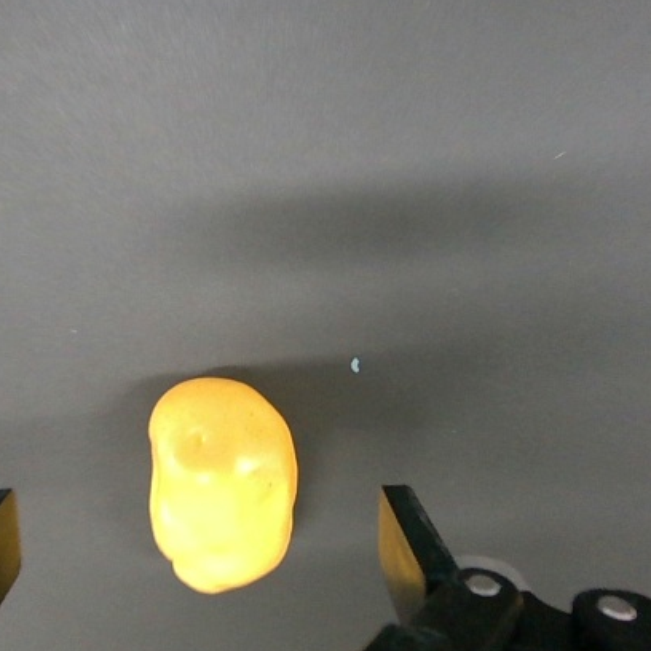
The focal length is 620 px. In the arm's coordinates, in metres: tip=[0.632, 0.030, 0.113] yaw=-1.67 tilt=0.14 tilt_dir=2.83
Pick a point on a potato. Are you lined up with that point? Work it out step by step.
Potato: at (220, 482)
Spot straight below the gripper: (219, 407)
Gap right in the image ≈ 0.000 m
Gap up in the image ≈ -0.025 m
Image right, in the arm's axes = (cos(yaw), sin(yaw)) = (cos(-1.67), sin(-1.67)) = (-0.099, -0.995)
Image up, in the arm's axes = (-sin(yaw), cos(yaw)) = (0.995, -0.099)
Move = gap right × image right + gap up × image up = 0.000 × (-0.099, -0.995) + (-0.025) × (0.995, -0.099) = (-0.025, 0.002) m
Goal = tip + move = (0.632, 0.030) + (-0.025, 0.002) = (0.607, 0.032) m
Length of the move = √((-0.025)² + 0.002²) = 0.025 m
Lined up (within 0.02 m)? 0.025 ≥ 0.02, so no
